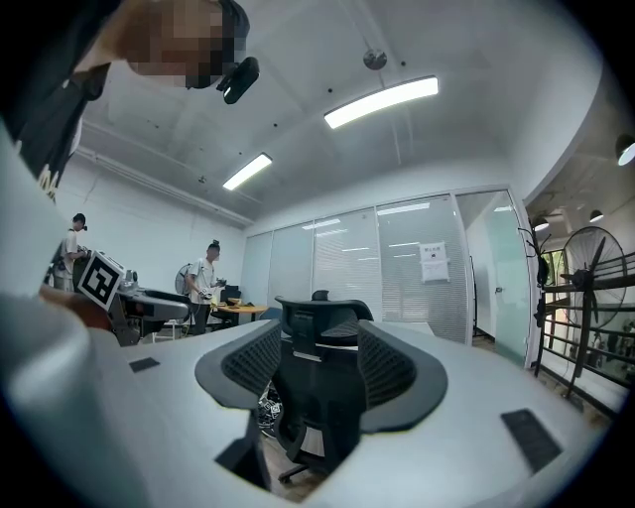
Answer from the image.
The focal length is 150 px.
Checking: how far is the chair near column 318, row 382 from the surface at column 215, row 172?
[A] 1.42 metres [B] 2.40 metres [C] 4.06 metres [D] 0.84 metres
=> [C]
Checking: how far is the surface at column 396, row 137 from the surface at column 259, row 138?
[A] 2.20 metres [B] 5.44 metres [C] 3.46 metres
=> [A]
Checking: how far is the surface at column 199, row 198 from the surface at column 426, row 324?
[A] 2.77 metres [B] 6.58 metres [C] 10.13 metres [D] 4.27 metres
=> [D]
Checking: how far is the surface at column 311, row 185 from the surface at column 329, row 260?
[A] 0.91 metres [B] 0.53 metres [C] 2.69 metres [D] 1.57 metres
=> [D]
